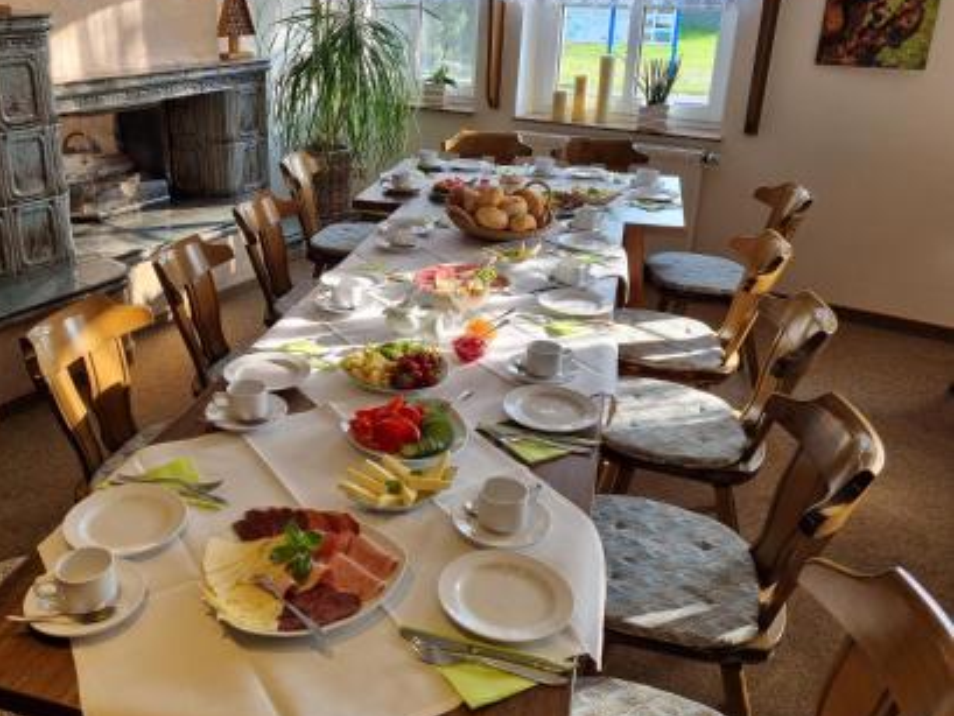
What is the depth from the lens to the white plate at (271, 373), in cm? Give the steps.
Opposite edges: (227, 364), (307, 376)
Physical size parallel to the image plane ≈ 17.1 cm
Size in pixels = √((307 - 227)² + (376 - 364)²) = 81 px
Focal length ≈ 820 px
Distance from the camera = focal length · physical size / size in pixels = 820 · 17.1 / 81 = 173.1 cm
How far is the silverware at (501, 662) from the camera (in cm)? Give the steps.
Opposite edges: (410, 645), (575, 675)
Physical size parallel to the image plane ≈ 20.6 cm
Size in pixels = √((575 - 410)² + (675 - 645)²) = 168 px
Distance from the camera = focal length · physical size / size in pixels = 820 · 20.6 / 168 = 100.5 cm
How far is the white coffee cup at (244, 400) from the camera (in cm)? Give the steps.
Opposite edges: (247, 378), (247, 423)
Physical size parallel to the image plane ≈ 8.5 cm
Size in pixels = 423 - 378 = 45 px
Distance from the camera = focal length · physical size / size in pixels = 820 · 8.5 / 45 = 154.9 cm
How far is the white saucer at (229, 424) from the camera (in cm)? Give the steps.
Opposite edges: (204, 412), (287, 415)
Physical size parallel to the image plane ≈ 15.4 cm
Size in pixels = √((287 - 204)² + (415 - 412)²) = 83 px
Distance from the camera = focal length · physical size / size in pixels = 820 · 15.4 / 83 = 152.1 cm
